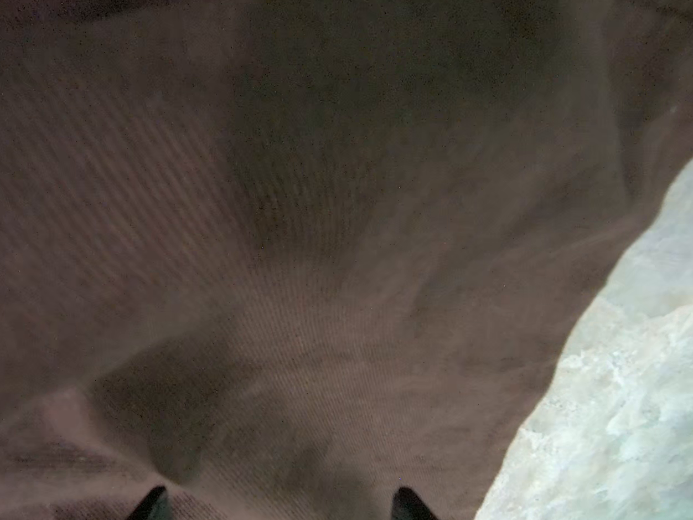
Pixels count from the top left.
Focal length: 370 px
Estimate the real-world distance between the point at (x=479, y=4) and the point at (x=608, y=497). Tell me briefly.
Around 0.37 m.

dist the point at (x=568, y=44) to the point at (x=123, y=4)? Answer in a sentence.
I'd say 0.09 m.

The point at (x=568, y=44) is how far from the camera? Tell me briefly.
Approximately 0.08 m.

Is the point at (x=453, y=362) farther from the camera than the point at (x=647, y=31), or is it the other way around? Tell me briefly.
The point at (x=453, y=362), by depth.

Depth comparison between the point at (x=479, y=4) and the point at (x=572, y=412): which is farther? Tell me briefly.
Probably the point at (x=572, y=412).

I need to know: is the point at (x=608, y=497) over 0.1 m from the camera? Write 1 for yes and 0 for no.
1

